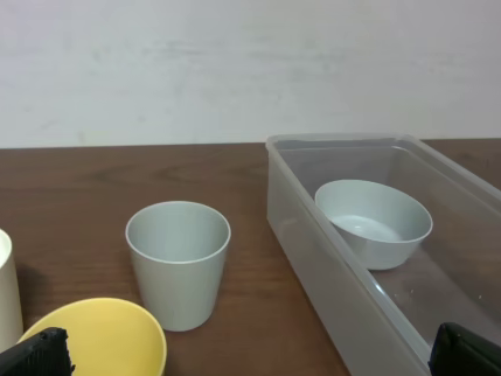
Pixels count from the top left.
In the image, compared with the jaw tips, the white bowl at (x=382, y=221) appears higher.
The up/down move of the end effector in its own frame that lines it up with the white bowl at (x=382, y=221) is 125 millimeters down.
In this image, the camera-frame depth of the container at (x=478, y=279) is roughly 358 millimeters.
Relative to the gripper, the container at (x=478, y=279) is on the right.
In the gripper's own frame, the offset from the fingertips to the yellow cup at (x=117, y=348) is 77 millimeters to the left, 107 millimeters down and 101 millimeters forward.
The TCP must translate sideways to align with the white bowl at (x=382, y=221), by 156 millimeters to the right.
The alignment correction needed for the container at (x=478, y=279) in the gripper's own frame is 224 millimeters to the right and 144 millimeters down.
